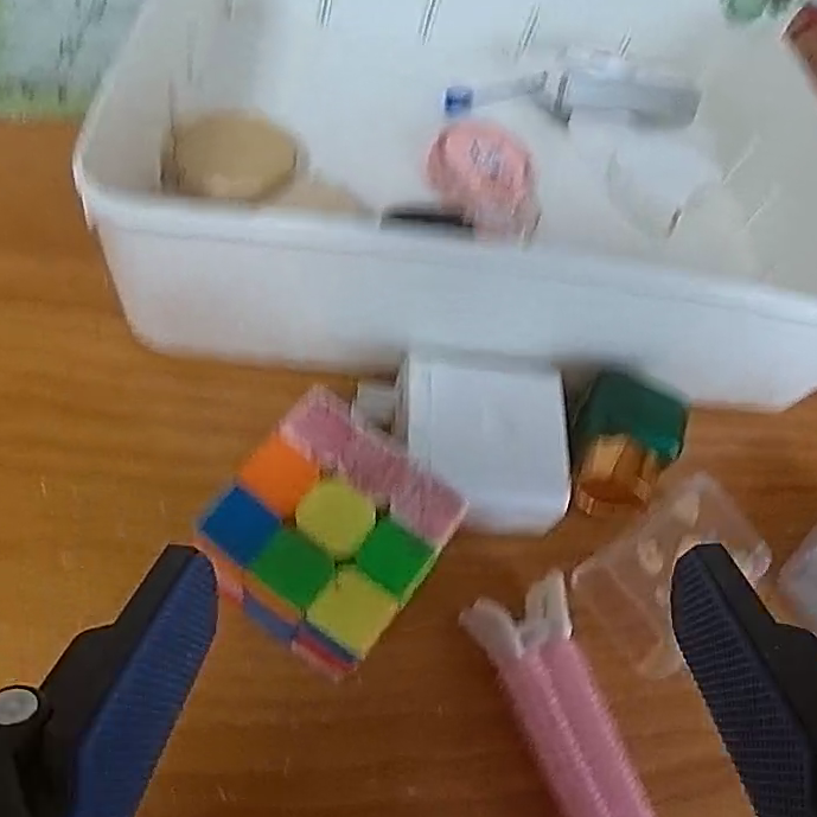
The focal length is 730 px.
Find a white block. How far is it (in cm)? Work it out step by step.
Pixel: (490, 438)
Edge pixels: (484, 363), (484, 530)
Span in pixels = 530 − 363 = 167 px
Physical span ≈ 5.7 cm
Distance from the camera = focal length × physical span ÷ span in pixels = 730 × 5.7 ÷ 167 = 24.9 cm
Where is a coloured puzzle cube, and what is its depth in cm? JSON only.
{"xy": [330, 533], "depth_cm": 18.3}
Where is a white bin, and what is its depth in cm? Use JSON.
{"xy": [508, 283], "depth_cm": 21.7}
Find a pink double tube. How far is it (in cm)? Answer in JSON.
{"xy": [579, 734], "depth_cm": 20.3}
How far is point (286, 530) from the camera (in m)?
0.18
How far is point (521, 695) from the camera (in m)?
0.21
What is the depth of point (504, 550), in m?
0.25
